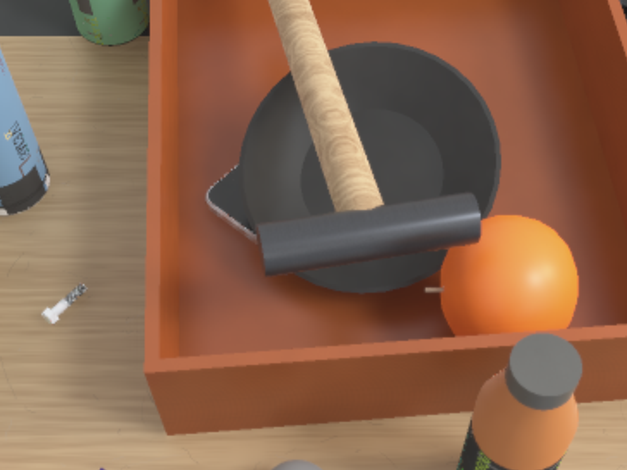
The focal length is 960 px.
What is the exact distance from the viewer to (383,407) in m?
0.53

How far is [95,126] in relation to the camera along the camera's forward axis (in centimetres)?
67.4

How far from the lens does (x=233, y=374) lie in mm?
482

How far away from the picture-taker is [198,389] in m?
0.49

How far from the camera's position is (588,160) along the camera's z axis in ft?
2.11

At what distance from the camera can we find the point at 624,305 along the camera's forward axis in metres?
0.58

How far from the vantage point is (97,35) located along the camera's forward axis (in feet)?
2.32
